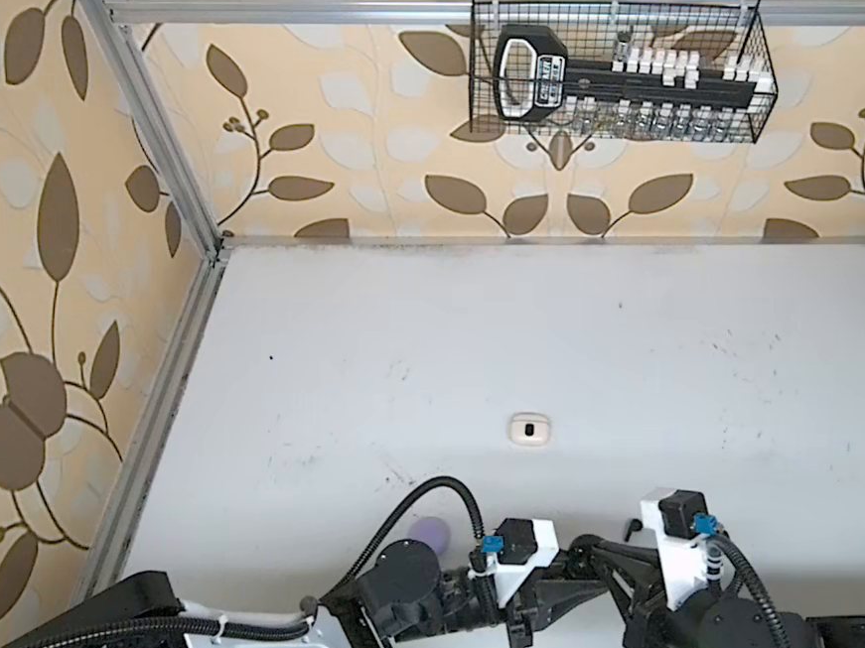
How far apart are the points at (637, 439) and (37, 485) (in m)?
0.731
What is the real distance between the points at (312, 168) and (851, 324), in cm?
87.4
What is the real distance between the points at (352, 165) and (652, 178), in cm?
47.6
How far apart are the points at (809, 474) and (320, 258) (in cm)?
81.9
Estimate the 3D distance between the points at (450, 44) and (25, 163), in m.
0.530
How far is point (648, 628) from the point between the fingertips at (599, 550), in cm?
11.1
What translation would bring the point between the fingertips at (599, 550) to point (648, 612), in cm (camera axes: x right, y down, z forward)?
2.6, 1.5, -10.8
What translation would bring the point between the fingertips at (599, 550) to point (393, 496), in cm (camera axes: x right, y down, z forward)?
-19.8, -4.3, 2.9
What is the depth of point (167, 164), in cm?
112.7
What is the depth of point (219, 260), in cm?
123.8
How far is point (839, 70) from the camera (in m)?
1.015
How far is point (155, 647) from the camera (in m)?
0.486
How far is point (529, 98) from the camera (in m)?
0.878
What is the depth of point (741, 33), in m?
0.948
